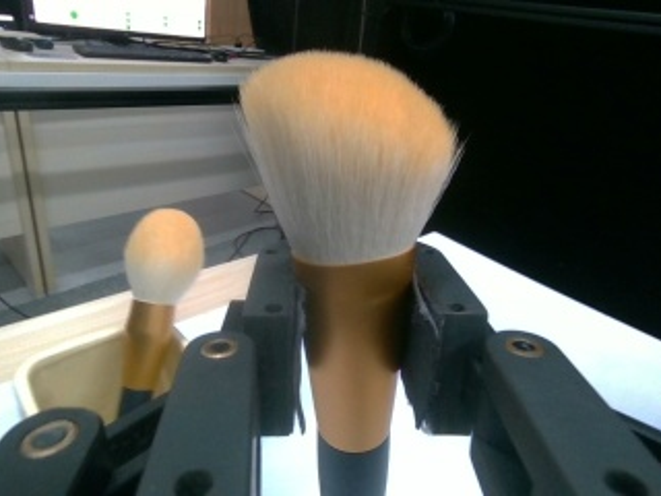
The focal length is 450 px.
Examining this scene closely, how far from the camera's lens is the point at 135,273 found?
0.224 metres

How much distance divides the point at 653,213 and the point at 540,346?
1211 millimetres

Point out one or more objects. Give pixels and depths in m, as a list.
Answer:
- brush [352,156]: 0.072 m
- cup [67,377]: 0.228 m

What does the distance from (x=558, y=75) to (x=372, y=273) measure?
1273 millimetres

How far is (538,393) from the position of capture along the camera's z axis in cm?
6.1

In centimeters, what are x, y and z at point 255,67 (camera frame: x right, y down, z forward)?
(-28.5, -68.0, 166.9)

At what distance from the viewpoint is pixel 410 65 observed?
4.820 ft

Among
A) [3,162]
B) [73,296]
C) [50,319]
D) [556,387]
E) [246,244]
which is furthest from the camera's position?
[246,244]

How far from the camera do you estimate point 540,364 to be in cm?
6.7

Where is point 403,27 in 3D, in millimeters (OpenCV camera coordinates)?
(235, -711, 1458)

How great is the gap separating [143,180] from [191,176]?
18.8 centimetres

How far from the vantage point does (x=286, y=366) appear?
0.249ft

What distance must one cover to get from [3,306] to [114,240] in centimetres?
51.6

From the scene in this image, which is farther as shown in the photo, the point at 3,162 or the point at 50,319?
the point at 3,162

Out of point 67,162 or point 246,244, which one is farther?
point 246,244

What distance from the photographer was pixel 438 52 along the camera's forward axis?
4.532ft

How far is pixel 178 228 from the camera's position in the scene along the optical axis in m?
0.228

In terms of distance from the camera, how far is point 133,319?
0.228 meters
